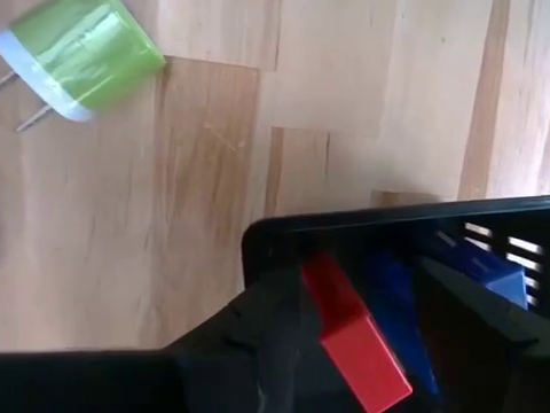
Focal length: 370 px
Query: Which direction, right or left, would a robot push the red block at (352, 340) to get it to the green-and-white plug?
Result: left
Query: I need the image direction: is the green-and-white plug up or down from the red block at (352, 340) in this shot?
Result: up
